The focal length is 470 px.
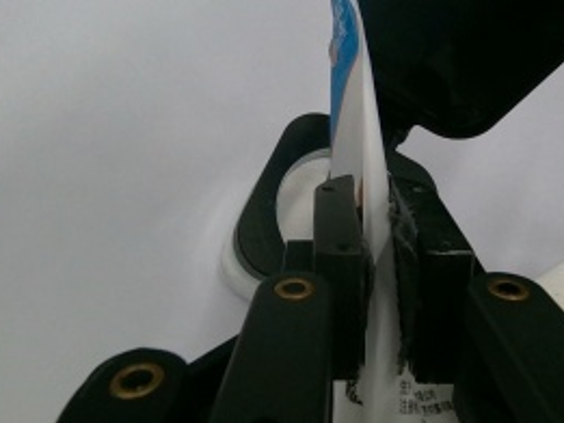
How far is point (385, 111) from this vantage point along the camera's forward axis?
193 millimetres

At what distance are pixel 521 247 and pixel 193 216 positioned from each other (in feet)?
0.69

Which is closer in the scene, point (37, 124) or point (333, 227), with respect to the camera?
point (333, 227)

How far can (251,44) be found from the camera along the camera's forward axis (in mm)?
292

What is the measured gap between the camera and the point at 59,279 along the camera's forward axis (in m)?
0.23

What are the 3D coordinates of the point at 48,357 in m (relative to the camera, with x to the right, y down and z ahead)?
(-0.106, 0.067, 0.223)

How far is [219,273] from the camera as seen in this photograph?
250 mm

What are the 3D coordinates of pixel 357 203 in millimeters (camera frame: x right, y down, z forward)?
(17, -2, 100)

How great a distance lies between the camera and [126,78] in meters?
0.27

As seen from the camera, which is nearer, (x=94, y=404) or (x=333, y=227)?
(x=94, y=404)

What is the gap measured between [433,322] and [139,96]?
0.756 ft

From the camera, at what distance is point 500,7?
14.6 cm

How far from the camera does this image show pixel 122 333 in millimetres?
232

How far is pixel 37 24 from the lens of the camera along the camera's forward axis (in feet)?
0.87

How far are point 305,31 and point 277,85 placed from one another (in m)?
0.05

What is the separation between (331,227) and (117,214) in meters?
0.18

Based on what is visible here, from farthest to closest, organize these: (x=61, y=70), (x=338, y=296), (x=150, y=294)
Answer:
(x=61, y=70) → (x=150, y=294) → (x=338, y=296)
